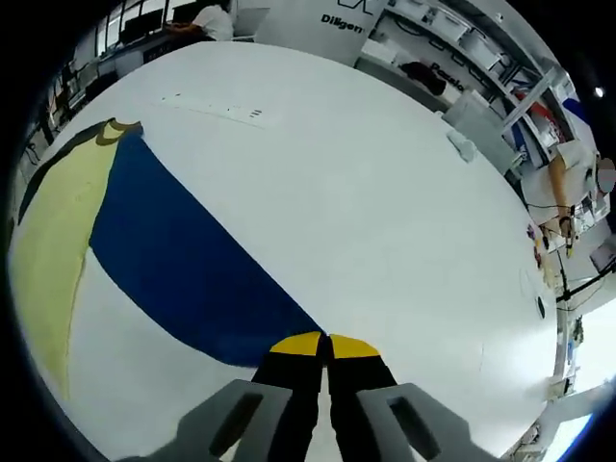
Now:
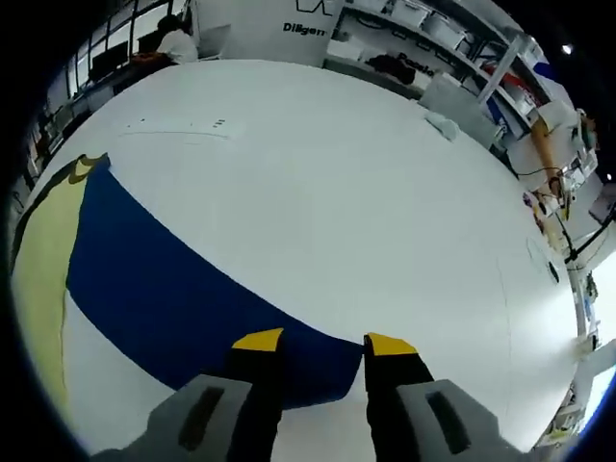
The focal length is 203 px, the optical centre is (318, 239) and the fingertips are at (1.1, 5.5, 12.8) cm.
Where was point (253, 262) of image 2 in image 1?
[276, 250]
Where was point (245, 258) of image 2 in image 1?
[270, 245]
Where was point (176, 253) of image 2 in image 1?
[208, 233]
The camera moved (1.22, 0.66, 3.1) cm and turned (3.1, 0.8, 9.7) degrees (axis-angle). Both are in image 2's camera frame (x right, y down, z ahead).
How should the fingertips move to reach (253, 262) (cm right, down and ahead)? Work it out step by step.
In image 1: (276, 250)
Lens distortion: small
Without the rotation = (276, 250) rotated by (-3.1, -0.8, -9.7) degrees = (276, 268)
Parallax in x = 276 - 253 = 23 px
Pixels from centre = 276 - 318 = -42 px
Depth = (focal length * move right - pixels from centre * move ahead) / parallax = (203 * 1.22 - (-42) * 3.1) / 23 = (247.66 - (-130.2)) / 23 = 377.86 / 23 = 16.4 cm
Right of the camera ≈ -5.5 cm
Down from the camera ≈ 1.9 cm
Offset = (right, down, depth) - fingertips = (-5.5, 1.9, 16.4) - (1.1, 5.5, 12.8) = (-6.6, -3.6, 3.6) cm
Would closing now pinch that exact spot? no
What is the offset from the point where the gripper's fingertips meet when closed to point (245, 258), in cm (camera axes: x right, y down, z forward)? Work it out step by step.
In image 1: (270, 245)
Lens distortion: too large to triangulate
Depth by eye ≈ 15.9 cm
Right of the camera ≈ -6.0 cm
Down from the camera ≈ 1.5 cm
Offset = (right, down, depth) - fingertips = (-6.0, 1.5, 15.9) - (1.1, 5.5, 12.8) = (-7.1, -4.0, 3.1) cm
Would closing now pinch that exact spot? no
